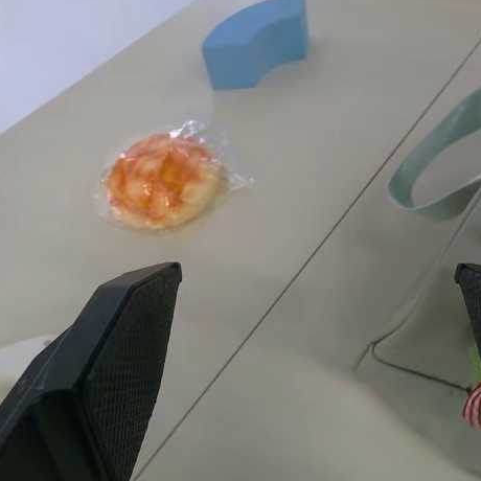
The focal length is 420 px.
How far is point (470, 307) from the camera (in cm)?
9.6
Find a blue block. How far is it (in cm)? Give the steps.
Pixel: (265, 37)
Edges: (206, 63), (306, 26)
Size in pixels = √((306 - 206)² + (63 - 26)²) = 107 px
Actual size ≈ 11.5 cm
Depth = focal length × actual size / size in pixels = 420 × 11.5 / 107 = 45.1 cm
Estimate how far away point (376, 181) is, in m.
0.332
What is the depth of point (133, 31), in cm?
57.8
